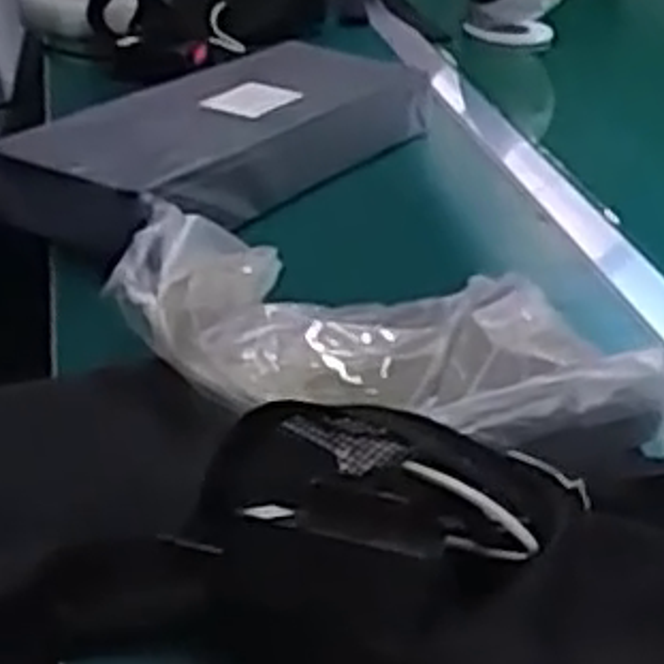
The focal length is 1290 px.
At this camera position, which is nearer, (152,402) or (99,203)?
(152,402)

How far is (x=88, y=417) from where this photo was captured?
58.4 cm

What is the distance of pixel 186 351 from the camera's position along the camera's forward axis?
1.985 ft

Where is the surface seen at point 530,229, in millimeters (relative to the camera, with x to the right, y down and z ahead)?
(137, -71, 898)

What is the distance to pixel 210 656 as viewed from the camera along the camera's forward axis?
48.5 centimetres

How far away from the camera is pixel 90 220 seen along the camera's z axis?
816 mm

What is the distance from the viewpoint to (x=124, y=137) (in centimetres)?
83.6

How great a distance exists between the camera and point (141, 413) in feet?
1.938

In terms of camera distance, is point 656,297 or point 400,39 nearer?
point 656,297

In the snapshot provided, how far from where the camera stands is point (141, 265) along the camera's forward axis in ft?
2.226

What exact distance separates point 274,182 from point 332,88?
140mm

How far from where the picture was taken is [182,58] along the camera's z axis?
1.125m

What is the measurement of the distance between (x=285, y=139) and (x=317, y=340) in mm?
298

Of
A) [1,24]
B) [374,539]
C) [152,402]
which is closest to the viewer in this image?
[374,539]

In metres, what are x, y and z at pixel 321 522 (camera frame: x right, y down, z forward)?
(-0.004, 0.070, 0.478)

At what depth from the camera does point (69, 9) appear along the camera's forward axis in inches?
50.73

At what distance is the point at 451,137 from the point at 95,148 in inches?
13.59

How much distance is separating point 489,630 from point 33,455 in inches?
8.42

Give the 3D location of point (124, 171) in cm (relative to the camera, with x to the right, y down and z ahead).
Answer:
(-12.8, -9.9, 79.1)

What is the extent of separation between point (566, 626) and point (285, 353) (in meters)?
0.219

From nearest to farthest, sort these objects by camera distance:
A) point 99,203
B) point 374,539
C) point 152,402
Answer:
point 374,539
point 152,402
point 99,203

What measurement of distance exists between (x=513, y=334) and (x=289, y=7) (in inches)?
31.13

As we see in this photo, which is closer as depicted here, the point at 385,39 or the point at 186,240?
the point at 186,240
